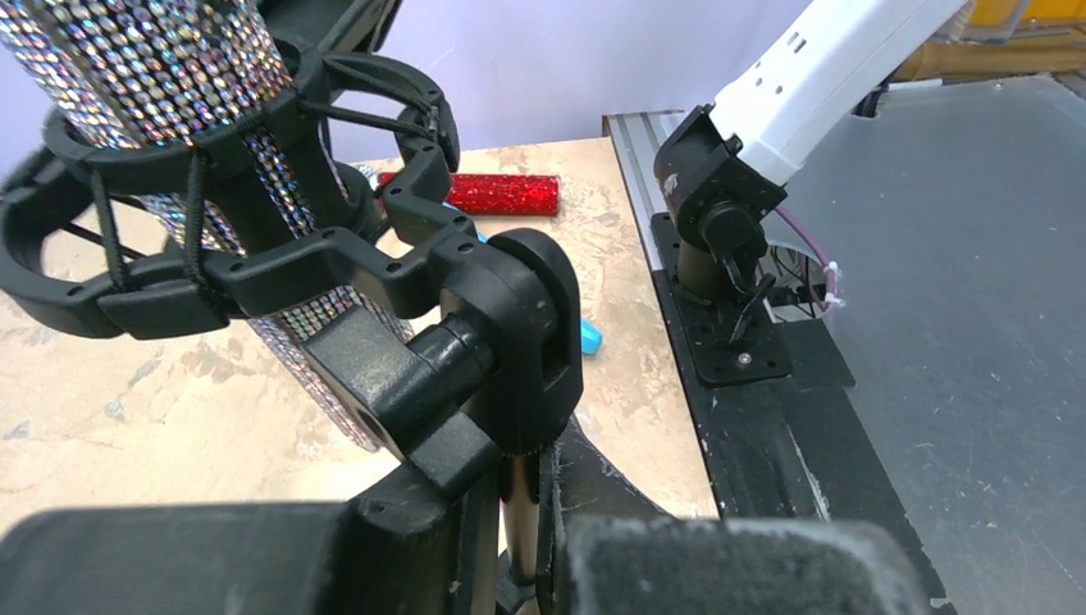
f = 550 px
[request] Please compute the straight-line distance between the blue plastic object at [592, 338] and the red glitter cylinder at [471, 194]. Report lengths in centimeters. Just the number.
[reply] 21.4
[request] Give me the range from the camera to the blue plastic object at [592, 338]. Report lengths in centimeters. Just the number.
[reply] 43.1
